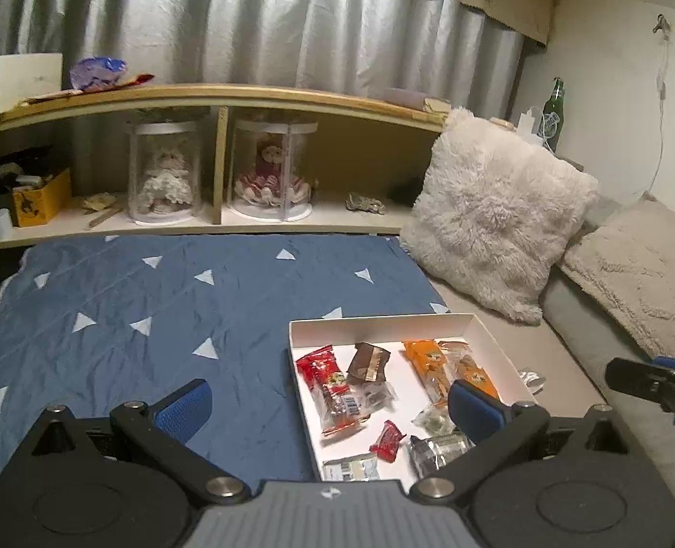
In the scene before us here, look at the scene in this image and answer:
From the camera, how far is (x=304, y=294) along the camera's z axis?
0.617 metres

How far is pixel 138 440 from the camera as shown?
0.227ft

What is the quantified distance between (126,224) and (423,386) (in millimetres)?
670

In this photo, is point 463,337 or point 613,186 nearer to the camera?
point 463,337

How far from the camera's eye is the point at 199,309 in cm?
53.1

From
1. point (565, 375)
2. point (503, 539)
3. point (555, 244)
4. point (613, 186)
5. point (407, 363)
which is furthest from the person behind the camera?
point (613, 186)

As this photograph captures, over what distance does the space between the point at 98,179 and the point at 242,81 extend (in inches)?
19.04

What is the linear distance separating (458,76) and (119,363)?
117.7cm

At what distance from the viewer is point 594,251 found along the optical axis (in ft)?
2.028

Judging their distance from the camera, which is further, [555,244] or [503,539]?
[555,244]

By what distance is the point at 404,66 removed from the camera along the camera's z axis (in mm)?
961

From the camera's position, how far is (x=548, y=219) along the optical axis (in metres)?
0.632

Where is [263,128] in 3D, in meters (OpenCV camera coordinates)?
(-0.148, -0.301, 0.681)

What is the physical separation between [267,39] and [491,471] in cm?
102.6

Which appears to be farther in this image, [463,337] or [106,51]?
[106,51]

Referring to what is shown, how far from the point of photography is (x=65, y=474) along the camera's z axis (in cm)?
4.9

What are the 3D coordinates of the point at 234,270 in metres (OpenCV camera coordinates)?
(-0.184, -0.007, 0.626)

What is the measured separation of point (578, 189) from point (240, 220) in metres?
0.736

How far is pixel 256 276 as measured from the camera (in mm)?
627

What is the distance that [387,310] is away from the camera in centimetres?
62.5

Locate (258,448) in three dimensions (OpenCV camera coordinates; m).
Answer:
(-0.092, 0.204, 0.377)

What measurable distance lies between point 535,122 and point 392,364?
868 millimetres

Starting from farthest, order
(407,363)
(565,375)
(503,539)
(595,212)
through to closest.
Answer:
(595,212), (565,375), (407,363), (503,539)
